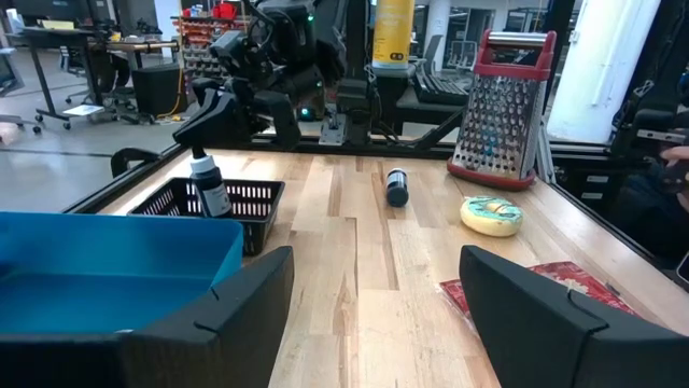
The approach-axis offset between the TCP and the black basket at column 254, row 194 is 0.35 m.
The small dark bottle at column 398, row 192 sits 0.43 m from the gripper's fingertips.
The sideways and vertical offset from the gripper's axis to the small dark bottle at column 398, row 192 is 0.07 m right and 0.12 m down.
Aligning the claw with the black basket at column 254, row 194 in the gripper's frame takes 0.14 m left and 0.10 m down.
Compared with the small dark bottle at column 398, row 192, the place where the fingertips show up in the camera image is lower.
